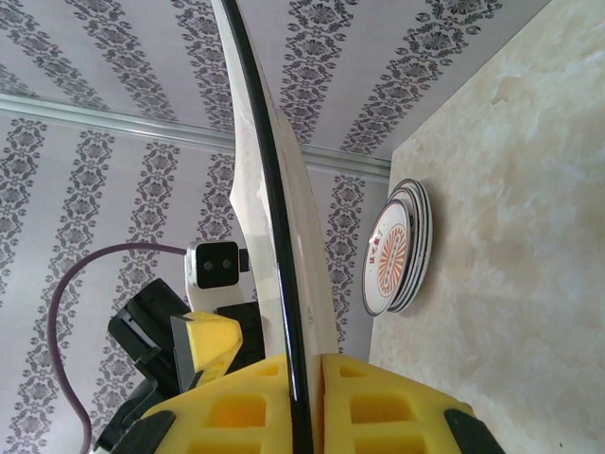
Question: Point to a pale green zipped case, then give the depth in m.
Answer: not found

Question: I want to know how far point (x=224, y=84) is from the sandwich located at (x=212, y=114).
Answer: no sandwich in view

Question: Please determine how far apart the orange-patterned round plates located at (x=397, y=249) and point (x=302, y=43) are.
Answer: 0.309m

